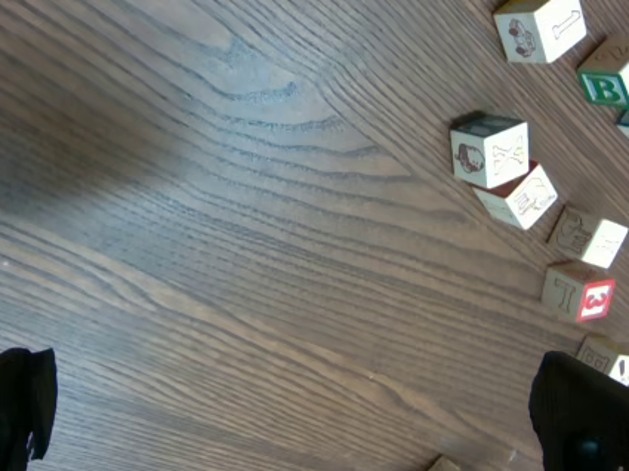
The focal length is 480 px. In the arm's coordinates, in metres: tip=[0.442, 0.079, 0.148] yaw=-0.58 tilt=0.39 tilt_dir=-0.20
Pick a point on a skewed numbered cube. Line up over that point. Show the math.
Skewed numbered cube: pixel (542, 22)
Where the gripper would land: (160, 182)
Offset right in the picture ≈ 0.193 m
Offset up in the picture ≈ 0.078 m
Picture right, in the arm's axes = (cos(yaw), sin(yaw)) = (cos(-0.58), sin(-0.58)) = (0.836, -0.548)
Picture up, in the arm's axes = (-sin(yaw), cos(yaw)) = (0.548, 0.836)
Move = offset right × picture right + offset up × picture up = 0.193 × (0.836, -0.548) + 0.078 × (0.548, 0.836) = (0.204, -0.041) m
Goal = tip + move = (0.442, 0.079) + (0.204, -0.041) = (0.646, 0.038) m
Length of the move = √(0.204² + (-0.041)²) = 0.208 m
Lined up already (within 0.02 m)? 0.208 ≥ 0.02, so no
